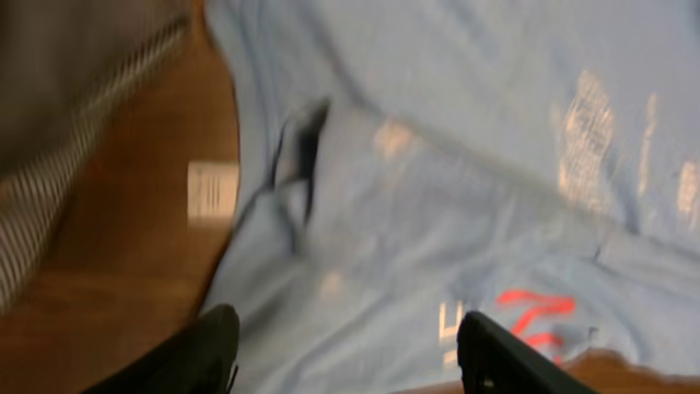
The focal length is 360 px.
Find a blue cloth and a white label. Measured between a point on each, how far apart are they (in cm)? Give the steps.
Blue cloth: at (506, 189), depth ≈ 23.5 cm
White label: at (212, 176), depth ≈ 17.5 cm
Gap in the image plane ≈ 17.2 cm
Depth gap = 23.5 - 17.5 = 6.0 cm
Distance = √(gap in the image plane² + depth gap²) = √(17.2² + 6.0²) = 18.2 cm
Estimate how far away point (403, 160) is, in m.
0.21
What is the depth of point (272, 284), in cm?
18.9
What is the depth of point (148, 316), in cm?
17.0
